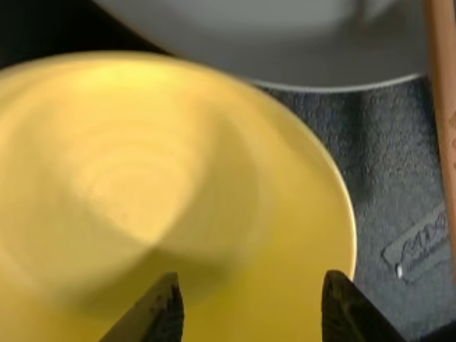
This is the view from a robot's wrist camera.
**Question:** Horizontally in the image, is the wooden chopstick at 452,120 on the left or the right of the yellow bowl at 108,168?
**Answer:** right

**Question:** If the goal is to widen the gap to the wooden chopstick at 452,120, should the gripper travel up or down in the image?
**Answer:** down

